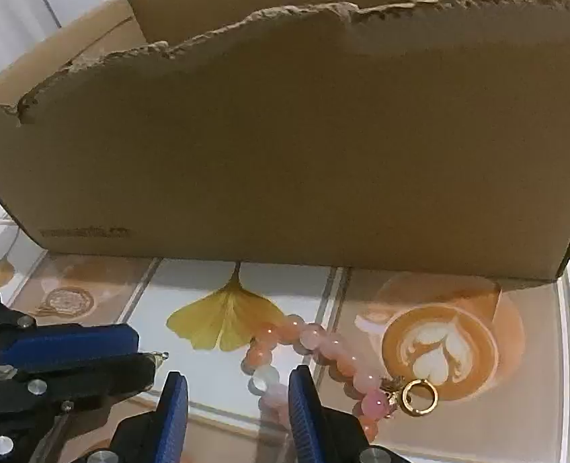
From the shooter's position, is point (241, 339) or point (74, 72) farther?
point (241, 339)

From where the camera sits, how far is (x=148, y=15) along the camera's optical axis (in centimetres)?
31.8

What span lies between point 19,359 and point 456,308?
16.8 cm

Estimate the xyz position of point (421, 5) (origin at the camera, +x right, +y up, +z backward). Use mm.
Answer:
(35, 57, -88)

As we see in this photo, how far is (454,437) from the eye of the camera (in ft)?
0.375

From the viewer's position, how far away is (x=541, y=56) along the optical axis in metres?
0.087

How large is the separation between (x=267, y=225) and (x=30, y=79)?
0.192 m

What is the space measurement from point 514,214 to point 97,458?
5.58 inches

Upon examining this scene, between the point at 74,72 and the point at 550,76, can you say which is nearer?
the point at 550,76

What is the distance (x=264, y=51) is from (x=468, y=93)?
2.25 inches

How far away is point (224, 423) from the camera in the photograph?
0.444ft

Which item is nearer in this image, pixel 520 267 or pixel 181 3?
pixel 520 267

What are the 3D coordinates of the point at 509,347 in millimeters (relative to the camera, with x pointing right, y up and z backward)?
(84, -39, -132)

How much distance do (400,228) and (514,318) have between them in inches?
2.24

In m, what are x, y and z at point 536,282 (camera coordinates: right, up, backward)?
(0.104, -0.017, -0.147)

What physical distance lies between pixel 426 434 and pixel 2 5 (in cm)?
174.6

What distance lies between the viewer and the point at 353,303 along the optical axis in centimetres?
16.2

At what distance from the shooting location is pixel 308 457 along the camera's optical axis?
0.263ft

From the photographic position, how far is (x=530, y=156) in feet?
0.361

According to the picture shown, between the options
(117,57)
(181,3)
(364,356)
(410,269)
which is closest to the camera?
(117,57)

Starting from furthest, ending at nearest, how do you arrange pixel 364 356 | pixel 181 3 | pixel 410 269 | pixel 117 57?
pixel 181 3 → pixel 410 269 → pixel 364 356 → pixel 117 57

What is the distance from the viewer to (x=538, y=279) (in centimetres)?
14.7

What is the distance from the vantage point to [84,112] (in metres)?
0.138
